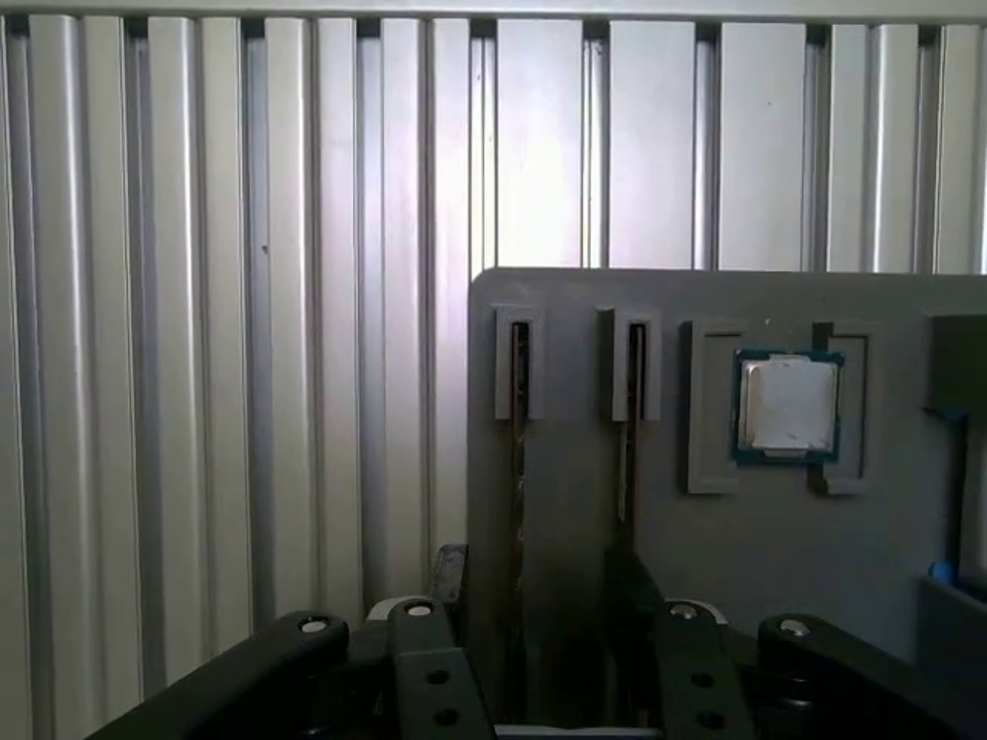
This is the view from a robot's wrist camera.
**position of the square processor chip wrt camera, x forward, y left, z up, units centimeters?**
(19.7, -9.5, -0.5)

